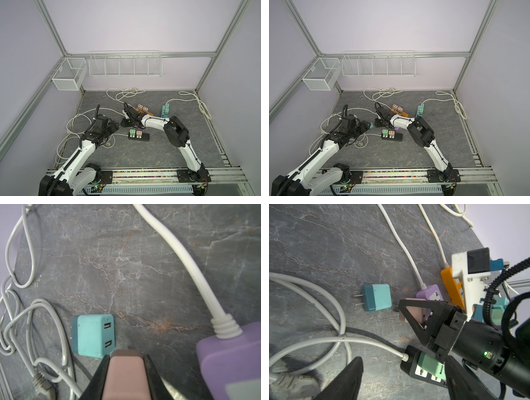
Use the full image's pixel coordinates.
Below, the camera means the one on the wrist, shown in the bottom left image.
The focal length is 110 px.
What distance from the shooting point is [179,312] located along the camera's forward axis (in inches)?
3.93

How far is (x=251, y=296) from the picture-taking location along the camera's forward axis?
80 mm

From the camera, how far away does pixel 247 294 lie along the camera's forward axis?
3.16 inches

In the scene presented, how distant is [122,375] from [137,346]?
51 millimetres

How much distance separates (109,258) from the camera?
0.137 meters

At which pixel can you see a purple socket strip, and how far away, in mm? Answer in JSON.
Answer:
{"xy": [238, 356], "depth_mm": 59}

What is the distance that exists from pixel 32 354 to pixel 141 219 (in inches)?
11.48

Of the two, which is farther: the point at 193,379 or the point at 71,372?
the point at 71,372

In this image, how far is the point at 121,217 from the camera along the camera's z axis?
5.13 inches

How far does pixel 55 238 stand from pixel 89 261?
0.372 ft

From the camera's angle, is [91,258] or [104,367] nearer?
[104,367]

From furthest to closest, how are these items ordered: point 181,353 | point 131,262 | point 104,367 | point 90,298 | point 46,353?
point 46,353 > point 90,298 > point 131,262 > point 181,353 > point 104,367

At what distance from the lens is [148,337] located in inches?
4.42

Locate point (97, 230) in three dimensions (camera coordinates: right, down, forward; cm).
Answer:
(-4.6, -9.4, 14.9)

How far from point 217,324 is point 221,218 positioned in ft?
0.251

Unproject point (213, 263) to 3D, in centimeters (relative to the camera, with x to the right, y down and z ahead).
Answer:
(6.5, -2.9, 8.9)

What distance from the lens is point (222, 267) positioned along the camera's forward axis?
0.087 meters

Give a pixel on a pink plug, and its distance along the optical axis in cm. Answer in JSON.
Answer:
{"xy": [126, 375], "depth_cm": 6.9}

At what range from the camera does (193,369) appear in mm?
95
